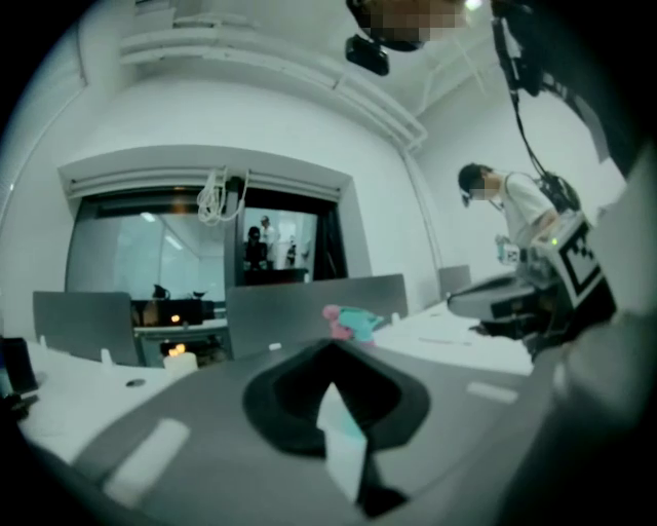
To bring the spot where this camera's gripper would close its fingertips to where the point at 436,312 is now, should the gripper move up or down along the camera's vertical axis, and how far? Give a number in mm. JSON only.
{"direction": "down", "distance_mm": 211}

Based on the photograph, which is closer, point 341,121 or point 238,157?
point 238,157

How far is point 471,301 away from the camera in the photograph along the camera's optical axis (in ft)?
0.42

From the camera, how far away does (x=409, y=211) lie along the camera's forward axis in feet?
4.70

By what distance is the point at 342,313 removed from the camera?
0.609ft

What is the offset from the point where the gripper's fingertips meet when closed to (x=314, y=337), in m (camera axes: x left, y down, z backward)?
(0.064, 0.205, -0.407)

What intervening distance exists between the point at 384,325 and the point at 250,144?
1205 mm

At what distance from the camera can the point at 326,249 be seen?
1288 mm

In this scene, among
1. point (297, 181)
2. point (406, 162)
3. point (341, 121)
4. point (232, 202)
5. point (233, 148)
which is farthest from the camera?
point (406, 162)

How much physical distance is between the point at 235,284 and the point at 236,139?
0.83 metres

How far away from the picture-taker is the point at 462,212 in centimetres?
142.3

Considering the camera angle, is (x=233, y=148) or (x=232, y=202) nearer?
(x=233, y=148)

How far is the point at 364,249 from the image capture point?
992mm

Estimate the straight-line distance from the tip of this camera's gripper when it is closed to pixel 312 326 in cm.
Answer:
44.7

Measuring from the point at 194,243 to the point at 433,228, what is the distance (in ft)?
7.43

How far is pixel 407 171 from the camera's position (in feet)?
5.69

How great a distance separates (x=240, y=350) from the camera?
0.40 metres

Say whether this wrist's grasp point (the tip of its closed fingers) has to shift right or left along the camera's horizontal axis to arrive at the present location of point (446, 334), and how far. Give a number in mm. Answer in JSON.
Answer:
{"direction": "right", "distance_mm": 399}

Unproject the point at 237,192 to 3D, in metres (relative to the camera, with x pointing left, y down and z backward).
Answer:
(0.586, -0.457, -0.839)

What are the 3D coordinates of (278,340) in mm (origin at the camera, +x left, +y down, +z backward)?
(168, 248, -461)

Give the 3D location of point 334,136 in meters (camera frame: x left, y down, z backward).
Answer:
(-0.032, -1.103, -1.098)

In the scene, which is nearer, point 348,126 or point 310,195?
point 310,195

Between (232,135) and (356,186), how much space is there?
0.88 metres

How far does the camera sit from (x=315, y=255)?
4.664 ft

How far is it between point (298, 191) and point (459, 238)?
1.82m

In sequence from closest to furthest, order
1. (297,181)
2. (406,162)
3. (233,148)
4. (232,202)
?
1. (233,148)
2. (232,202)
3. (297,181)
4. (406,162)

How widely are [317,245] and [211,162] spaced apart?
1014mm
